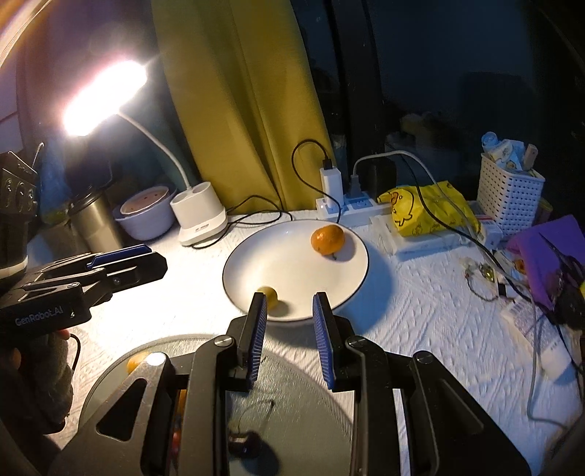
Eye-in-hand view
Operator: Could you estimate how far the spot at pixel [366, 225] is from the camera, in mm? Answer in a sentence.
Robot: The spot at pixel [366, 225] appears at a camera distance of 346 mm.
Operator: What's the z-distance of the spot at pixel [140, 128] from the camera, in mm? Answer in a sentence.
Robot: From the lens, the spot at pixel [140, 128] is about 268 mm away.
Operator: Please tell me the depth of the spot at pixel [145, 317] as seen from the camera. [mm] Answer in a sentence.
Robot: Along the camera's viewing axis, the spot at pixel [145, 317] is 254 mm out.
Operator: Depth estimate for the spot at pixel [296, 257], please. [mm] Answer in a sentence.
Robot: The depth of the spot at pixel [296, 257] is 308 mm.
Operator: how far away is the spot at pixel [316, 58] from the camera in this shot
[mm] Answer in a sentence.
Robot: The spot at pixel [316, 58] appears at a camera distance of 300 mm.
